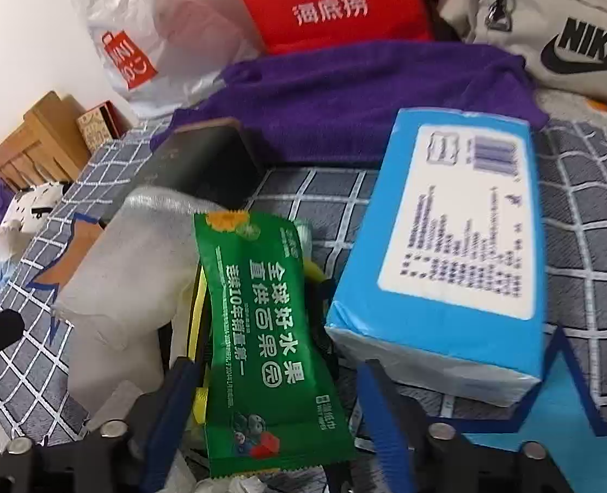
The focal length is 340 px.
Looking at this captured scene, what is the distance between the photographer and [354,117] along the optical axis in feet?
1.01

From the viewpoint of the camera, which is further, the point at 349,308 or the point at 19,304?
the point at 19,304

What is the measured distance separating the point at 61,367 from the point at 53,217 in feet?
0.92

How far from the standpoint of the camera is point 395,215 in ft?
0.50

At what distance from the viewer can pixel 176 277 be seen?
0.549 feet

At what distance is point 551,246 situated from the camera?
0.17 meters

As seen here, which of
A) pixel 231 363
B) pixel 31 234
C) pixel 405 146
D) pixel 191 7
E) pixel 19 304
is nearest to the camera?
pixel 231 363

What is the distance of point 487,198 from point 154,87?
47.0 cm

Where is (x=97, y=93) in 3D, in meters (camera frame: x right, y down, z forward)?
(-0.549, -0.437, 0.725)

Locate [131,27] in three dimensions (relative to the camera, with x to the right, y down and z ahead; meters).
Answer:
(-0.219, -0.303, 0.336)

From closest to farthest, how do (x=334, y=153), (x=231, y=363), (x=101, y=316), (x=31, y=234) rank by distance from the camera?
(x=231, y=363) < (x=101, y=316) < (x=334, y=153) < (x=31, y=234)

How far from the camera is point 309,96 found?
366 mm

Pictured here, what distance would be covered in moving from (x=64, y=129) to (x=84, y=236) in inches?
27.35

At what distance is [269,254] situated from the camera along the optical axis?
15.9 cm

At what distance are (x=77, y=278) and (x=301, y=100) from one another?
0.30 metres

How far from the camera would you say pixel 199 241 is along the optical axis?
154 millimetres

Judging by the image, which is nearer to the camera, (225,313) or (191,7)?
(225,313)

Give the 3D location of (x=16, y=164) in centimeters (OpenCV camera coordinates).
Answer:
(-123.1, -40.2, 103.5)

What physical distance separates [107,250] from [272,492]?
16.9cm

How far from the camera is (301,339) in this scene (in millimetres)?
136

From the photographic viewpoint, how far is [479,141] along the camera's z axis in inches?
6.42

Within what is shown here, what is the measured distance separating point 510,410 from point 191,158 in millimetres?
258

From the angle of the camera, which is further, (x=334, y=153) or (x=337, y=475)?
(x=334, y=153)
